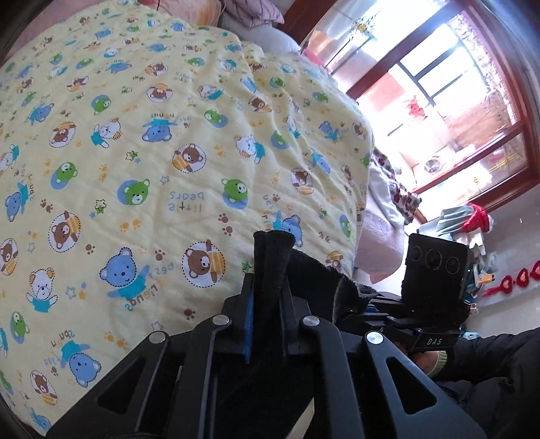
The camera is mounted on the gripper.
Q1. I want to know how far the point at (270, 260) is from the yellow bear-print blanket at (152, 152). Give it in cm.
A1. 14.3 cm

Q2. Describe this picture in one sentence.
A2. A black gripper holds a dark piece of fabric over a pale yellow cloth printed with cartoon animals, with a window and part of a person's dark-sleeved arm off to the right.

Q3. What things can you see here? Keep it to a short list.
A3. Yellow cartoon-print cloth, dark fabric, black gripper, window, person's hand and sleeve

